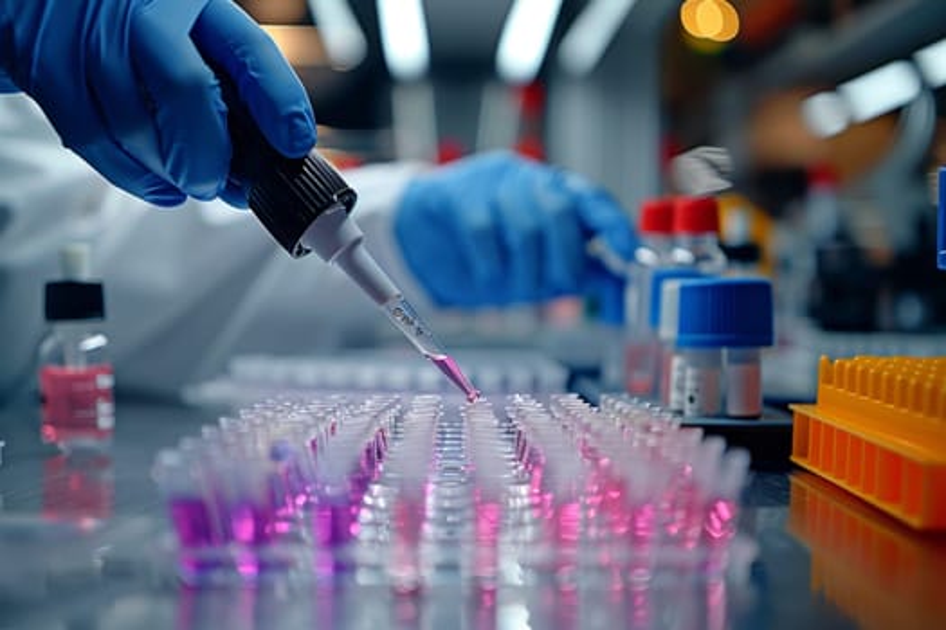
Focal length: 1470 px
1. In person, which is bigger, the small glass bottle at pixel (76, 359) or the black bottle cap at pixel (74, 301)?
the small glass bottle
2. How wide is the blue glove at pixel (509, 233), so I know how far to open the claw?
106 mm
3. How much is the distance from the black bottle cap at pixel (74, 301) to the blue tube cap at pixel (725, 314)?
304 mm
4. the blue tube cap at pixel (725, 314) how wide
38 mm
5. For the black bottle cap at pixel (74, 301) and the blue glove at pixel (509, 233), whose distance to the camera is larger?
the blue glove
6. How about the pipette, does it exceed 66 mm across? (Y/N)
N
